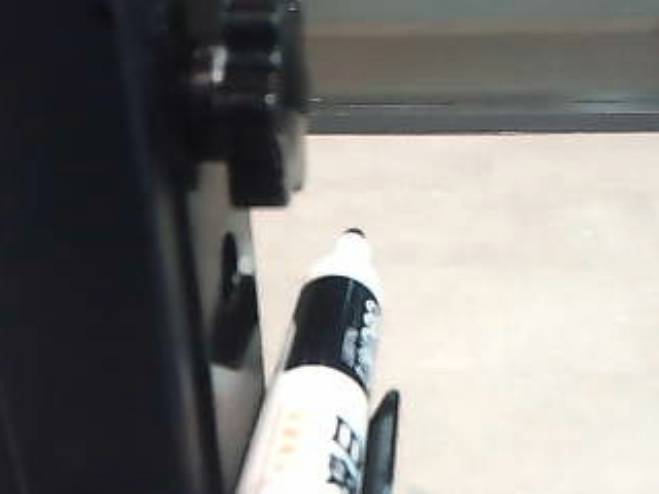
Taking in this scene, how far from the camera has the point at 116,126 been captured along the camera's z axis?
8.3 centimetres

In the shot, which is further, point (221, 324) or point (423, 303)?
point (423, 303)

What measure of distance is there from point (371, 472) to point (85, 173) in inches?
2.27

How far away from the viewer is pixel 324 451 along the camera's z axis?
117 millimetres

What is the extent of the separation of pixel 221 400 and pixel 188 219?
26 millimetres

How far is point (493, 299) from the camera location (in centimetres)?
165.0

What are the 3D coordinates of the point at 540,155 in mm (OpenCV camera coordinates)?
(481, -209, 2124)

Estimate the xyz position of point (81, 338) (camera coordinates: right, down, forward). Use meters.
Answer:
(-0.025, 0.009, 0.096)

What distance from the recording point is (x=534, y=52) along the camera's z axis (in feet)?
6.960

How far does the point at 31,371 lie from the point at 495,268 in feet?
5.489

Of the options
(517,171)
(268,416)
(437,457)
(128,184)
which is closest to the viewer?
(128,184)

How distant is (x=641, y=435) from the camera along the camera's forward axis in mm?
1333

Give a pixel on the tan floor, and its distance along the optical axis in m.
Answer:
(645, 381), 1.432 m

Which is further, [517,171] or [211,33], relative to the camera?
[517,171]

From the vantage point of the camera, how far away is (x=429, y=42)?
2134mm

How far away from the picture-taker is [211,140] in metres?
0.092

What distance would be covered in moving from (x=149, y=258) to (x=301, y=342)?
53 mm

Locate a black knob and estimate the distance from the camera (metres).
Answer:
[246,93], 0.090 metres

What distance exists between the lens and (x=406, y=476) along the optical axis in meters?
1.293
